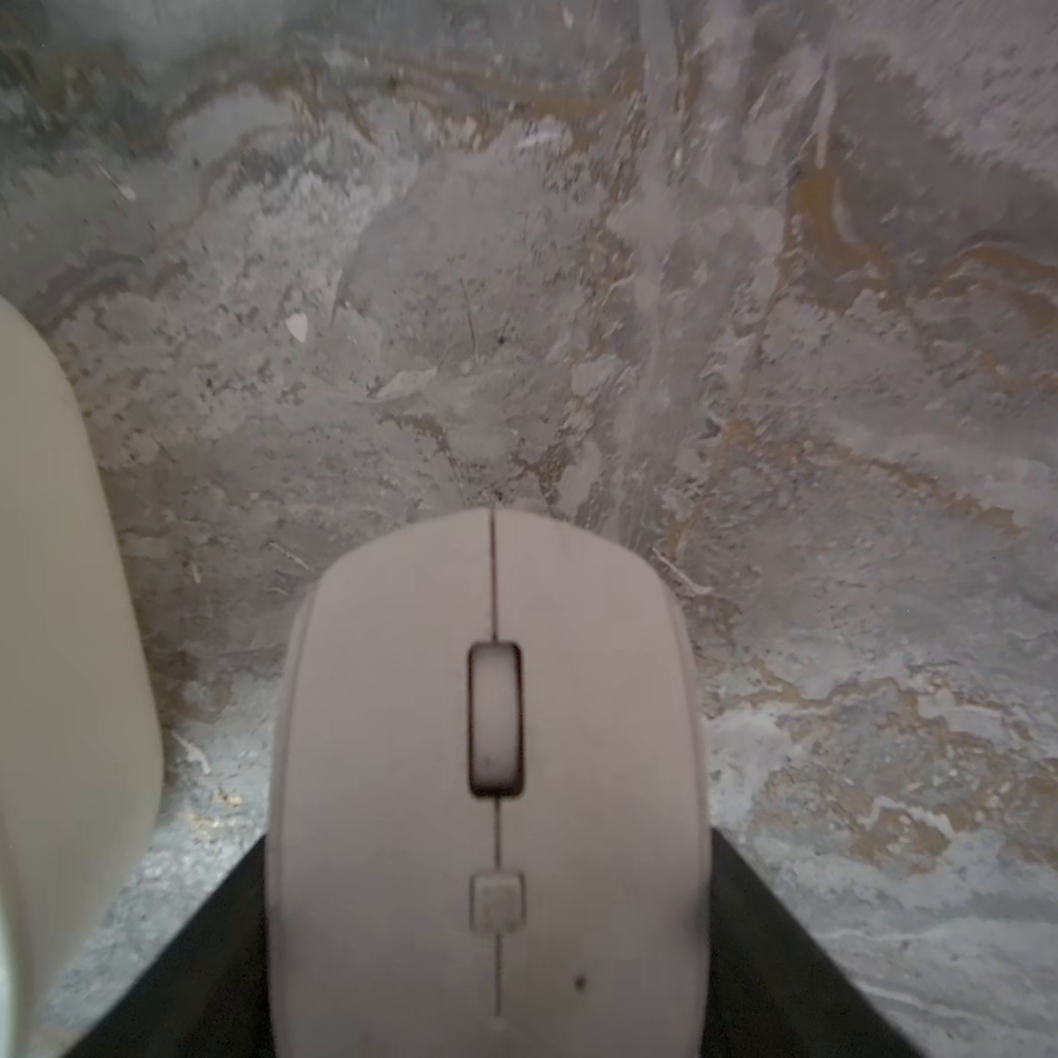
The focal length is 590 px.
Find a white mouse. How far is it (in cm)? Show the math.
Position in the image: (495, 887)
Opposite edges: (272, 784), (704, 784)
Size in pixels = 704 - 272 = 432 px
Actual size ~ 5.5 cm
Depth = focal length * actual size / size in pixels = 590 * 5.5 / 432 = 7.5 cm
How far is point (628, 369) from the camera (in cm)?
13.8
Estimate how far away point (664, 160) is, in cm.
13.4
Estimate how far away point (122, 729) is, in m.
0.121
